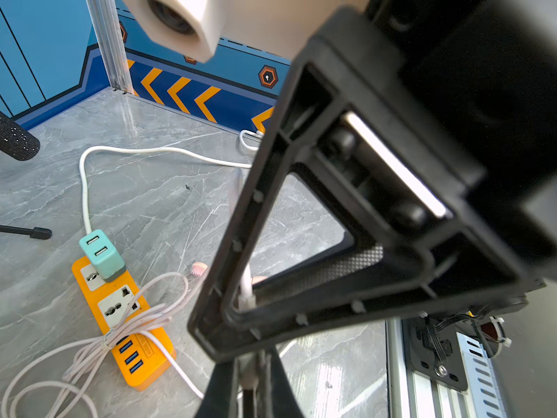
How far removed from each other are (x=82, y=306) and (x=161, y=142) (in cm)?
32.0

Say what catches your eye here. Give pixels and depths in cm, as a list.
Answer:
- teal USB charger (101, 255): 22.9 cm
- orange power strip (147, 350): 23.0 cm

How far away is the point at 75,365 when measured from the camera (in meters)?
0.228

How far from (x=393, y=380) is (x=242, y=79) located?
0.576 m

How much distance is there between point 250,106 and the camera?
57.8 cm

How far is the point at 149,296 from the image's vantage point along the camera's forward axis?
0.288 meters

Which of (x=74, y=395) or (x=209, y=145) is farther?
(x=209, y=145)

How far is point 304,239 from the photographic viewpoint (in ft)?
1.331

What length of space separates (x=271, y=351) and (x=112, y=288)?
0.265 meters

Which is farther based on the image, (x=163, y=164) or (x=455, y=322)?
(x=163, y=164)

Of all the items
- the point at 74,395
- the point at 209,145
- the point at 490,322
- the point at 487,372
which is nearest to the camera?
the point at 74,395

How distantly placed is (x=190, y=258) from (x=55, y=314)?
16.5 cm

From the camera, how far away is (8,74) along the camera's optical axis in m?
0.370

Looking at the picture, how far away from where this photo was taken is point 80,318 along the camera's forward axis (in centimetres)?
25.4

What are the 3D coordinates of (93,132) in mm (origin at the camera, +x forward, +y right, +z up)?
(441, -386, 150)

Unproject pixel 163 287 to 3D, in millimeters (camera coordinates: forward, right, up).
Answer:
(299, -155, -98)

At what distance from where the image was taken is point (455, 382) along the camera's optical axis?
0.321 metres

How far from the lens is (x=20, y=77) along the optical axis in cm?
38.9
